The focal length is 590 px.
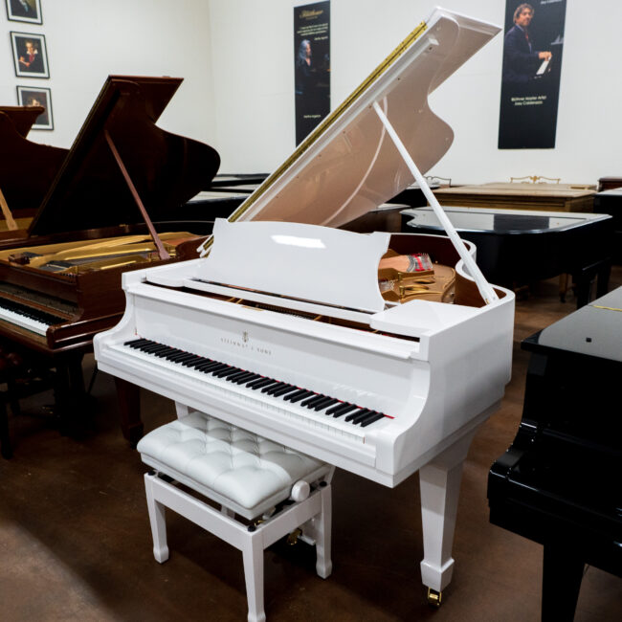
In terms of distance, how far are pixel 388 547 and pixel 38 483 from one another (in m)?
1.55

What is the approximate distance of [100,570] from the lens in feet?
6.68

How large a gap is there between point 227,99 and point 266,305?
828 cm

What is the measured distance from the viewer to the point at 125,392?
2682 mm

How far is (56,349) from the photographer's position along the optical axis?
2.52m

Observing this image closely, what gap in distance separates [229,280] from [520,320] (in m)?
3.28

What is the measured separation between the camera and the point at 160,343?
229cm

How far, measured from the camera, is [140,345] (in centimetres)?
226

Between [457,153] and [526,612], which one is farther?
[457,153]

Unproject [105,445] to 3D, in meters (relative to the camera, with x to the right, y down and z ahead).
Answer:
(-1.01, 0.66, 2.89)

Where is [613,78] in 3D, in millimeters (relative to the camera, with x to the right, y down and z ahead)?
(3238, -2481, 6270)

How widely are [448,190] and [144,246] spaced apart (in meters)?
3.77

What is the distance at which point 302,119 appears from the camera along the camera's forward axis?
8820mm

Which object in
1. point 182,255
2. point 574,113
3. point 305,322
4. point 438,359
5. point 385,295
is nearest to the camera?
point 438,359

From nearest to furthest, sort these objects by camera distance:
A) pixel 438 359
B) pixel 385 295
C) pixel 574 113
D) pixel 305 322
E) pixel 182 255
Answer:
pixel 438 359, pixel 305 322, pixel 385 295, pixel 182 255, pixel 574 113

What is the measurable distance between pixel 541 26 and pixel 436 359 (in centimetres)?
636

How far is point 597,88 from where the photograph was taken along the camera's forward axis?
638 centimetres

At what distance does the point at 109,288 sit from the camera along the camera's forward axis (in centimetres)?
267

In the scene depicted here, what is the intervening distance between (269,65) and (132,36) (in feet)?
6.66

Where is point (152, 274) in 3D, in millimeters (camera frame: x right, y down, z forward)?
(-639, -149, 2367)

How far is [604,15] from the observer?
6156 millimetres

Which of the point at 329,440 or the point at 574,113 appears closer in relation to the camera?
the point at 329,440
